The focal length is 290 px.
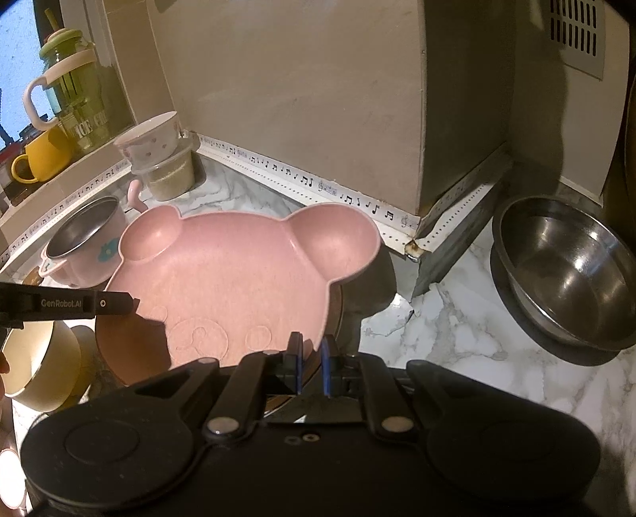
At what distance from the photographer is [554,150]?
0.249 metres

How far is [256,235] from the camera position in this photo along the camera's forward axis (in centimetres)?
21.9

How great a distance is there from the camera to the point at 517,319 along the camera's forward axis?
0.685 feet

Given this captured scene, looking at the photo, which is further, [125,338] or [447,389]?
[125,338]

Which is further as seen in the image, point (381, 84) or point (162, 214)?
point (162, 214)

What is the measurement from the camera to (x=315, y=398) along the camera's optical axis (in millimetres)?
178

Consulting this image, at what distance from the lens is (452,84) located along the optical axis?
0.490ft

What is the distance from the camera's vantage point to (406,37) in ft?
0.389

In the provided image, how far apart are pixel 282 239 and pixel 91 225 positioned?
0.324m

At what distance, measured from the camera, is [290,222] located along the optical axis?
0.682 ft

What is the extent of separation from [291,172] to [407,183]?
0.453ft

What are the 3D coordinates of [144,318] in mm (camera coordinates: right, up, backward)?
(-131, -38, -201)

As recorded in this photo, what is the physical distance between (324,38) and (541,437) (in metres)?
0.227

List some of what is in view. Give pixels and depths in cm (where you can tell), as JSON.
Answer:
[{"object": "green jar", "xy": [74, 96]}, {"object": "beige wall block", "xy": [318, 100], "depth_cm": 19.9}, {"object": "brown plate", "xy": [336, 318]}, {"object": "yellow mug", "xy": [39, 159]}, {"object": "large steel bowl", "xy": [564, 270], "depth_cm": 22.7}]

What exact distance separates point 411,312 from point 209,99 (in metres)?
0.352

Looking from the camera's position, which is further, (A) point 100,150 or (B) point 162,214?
(A) point 100,150

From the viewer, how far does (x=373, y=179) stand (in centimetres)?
21.0

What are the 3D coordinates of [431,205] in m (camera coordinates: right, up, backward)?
(0.089, 0.049, -0.208)
